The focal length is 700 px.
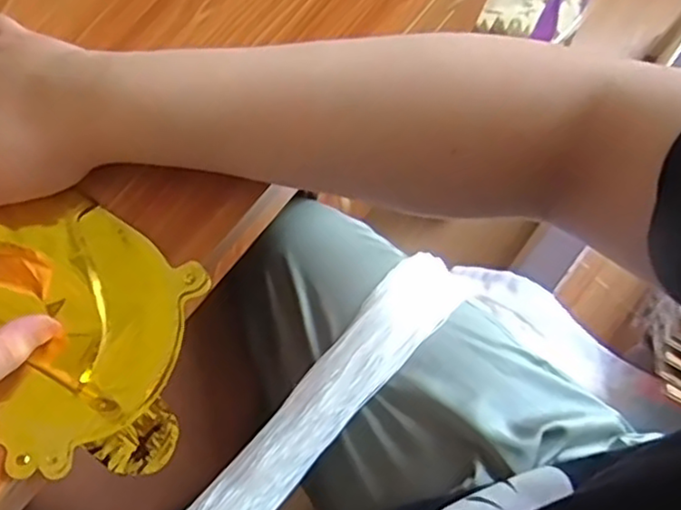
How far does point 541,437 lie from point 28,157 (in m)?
0.39

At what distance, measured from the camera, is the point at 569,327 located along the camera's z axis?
708 mm

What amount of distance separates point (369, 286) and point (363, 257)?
0.085 feet

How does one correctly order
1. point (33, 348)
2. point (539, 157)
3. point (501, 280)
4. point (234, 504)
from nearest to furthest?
point (33, 348)
point (539, 157)
point (234, 504)
point (501, 280)

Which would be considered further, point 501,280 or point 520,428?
point 501,280

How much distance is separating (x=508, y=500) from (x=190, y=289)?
0.833 ft

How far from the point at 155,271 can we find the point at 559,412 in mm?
351

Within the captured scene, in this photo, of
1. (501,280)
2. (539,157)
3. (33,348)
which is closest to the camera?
(33,348)

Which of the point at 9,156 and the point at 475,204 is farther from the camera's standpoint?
the point at 475,204

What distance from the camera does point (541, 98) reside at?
349mm

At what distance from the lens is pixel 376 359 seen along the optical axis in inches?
21.55

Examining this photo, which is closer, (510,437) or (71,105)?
(71,105)

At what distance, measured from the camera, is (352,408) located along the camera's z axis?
53.3cm

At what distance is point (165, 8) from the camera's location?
407 mm

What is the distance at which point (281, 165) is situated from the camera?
356 millimetres

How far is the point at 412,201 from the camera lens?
38.2 centimetres

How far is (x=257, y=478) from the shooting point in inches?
20.17

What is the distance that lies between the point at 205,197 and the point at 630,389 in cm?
48.5

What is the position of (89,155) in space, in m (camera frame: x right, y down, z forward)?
(-0.125, -0.050, 0.337)

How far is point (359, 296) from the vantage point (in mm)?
586

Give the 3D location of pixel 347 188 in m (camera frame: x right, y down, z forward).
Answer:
(0.002, -0.034, 0.372)

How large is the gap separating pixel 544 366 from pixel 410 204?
27.3 centimetres

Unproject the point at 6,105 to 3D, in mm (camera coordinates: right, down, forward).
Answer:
(-168, -76, 336)
